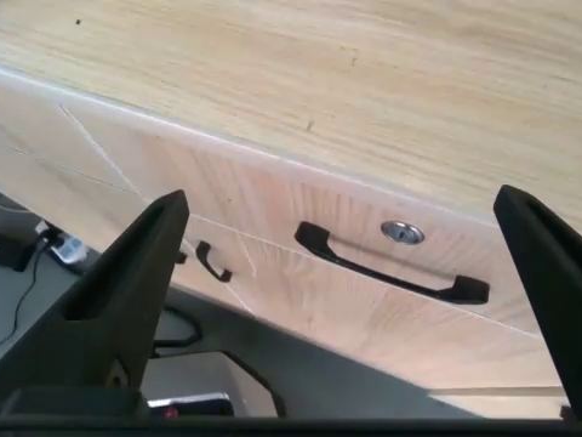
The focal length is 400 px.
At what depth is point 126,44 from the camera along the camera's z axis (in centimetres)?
24.0

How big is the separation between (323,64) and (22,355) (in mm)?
212

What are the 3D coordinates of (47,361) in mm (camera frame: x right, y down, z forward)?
(-40, 24, 68)

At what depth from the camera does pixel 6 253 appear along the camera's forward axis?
113.3cm

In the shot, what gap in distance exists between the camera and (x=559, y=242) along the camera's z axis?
0.093 meters

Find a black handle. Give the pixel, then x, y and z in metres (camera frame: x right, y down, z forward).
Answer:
[463,290], at (0.118, 0.049, 0.259)

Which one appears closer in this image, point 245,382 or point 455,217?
point 455,217

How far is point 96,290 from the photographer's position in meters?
0.084

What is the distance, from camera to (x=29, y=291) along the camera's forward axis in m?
1.108

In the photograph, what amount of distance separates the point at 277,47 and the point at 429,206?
132mm

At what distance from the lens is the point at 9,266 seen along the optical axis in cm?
112.3

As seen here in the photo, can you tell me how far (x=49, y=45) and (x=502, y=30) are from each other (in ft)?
0.933

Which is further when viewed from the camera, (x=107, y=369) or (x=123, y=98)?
(x=123, y=98)

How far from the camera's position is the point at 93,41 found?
0.241 metres

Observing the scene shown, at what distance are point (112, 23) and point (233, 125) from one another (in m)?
0.108

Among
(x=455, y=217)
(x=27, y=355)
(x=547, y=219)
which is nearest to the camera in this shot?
(x=27, y=355)

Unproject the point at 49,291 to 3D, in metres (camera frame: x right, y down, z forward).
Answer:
(-0.654, 0.199, 1.108)

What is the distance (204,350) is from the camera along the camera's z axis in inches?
40.10
